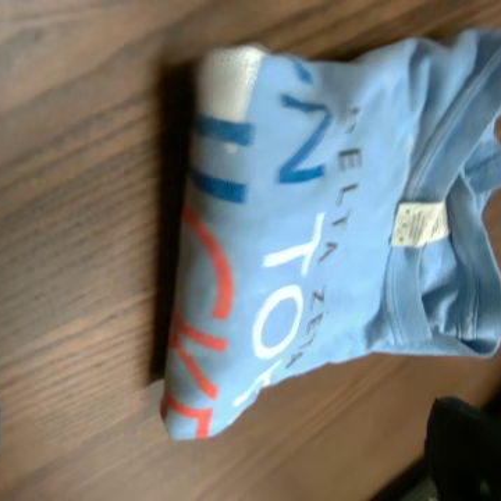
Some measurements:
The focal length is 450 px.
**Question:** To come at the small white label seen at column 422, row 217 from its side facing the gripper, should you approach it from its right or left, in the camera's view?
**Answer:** left

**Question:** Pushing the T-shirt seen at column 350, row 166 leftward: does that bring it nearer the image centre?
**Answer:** yes

